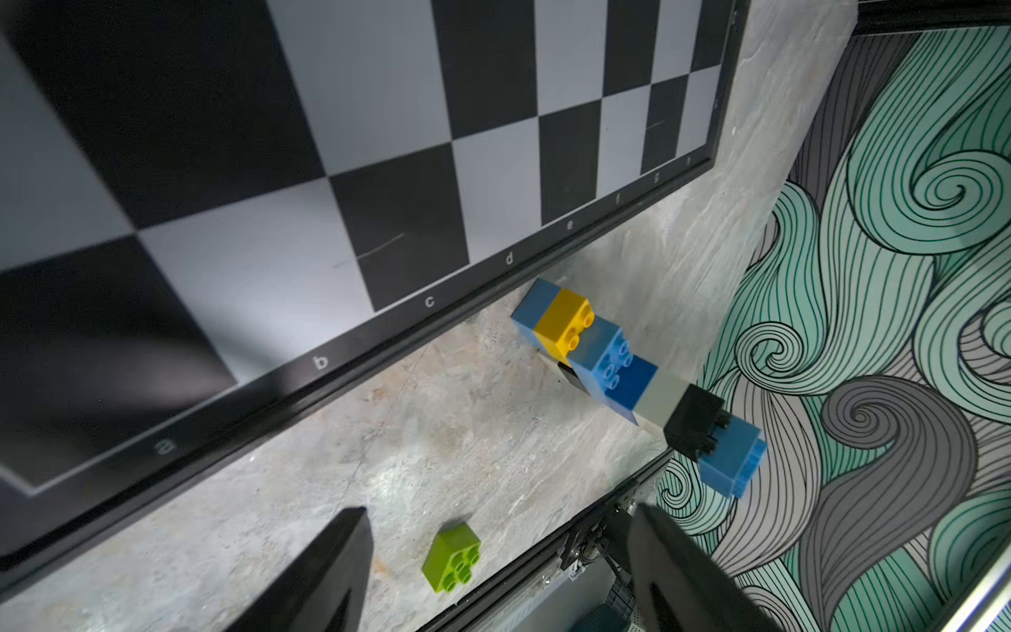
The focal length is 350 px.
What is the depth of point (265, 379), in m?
0.098
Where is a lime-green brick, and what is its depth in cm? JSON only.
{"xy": [454, 554], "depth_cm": 24.8}
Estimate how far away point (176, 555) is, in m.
0.139
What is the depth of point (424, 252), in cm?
11.8
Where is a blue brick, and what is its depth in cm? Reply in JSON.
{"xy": [623, 396], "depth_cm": 21.9}
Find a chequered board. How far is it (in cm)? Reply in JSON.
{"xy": [265, 163], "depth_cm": 8.1}
